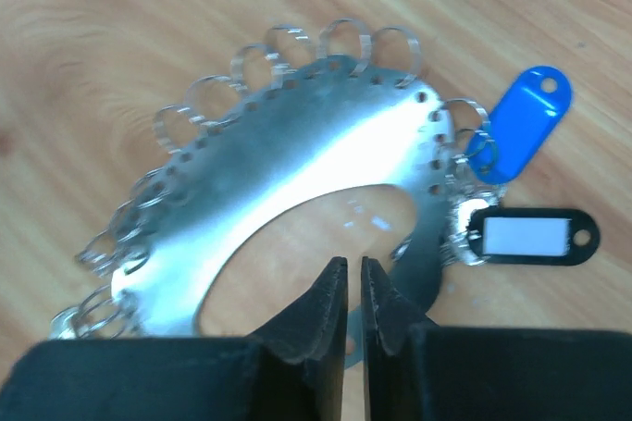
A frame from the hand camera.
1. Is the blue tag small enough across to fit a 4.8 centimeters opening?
yes
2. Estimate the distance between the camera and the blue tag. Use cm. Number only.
14.7
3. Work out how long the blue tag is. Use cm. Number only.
4.9
